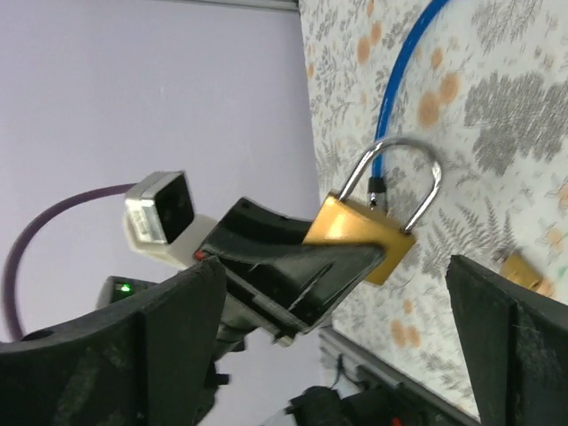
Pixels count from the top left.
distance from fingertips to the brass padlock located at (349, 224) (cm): 10.4
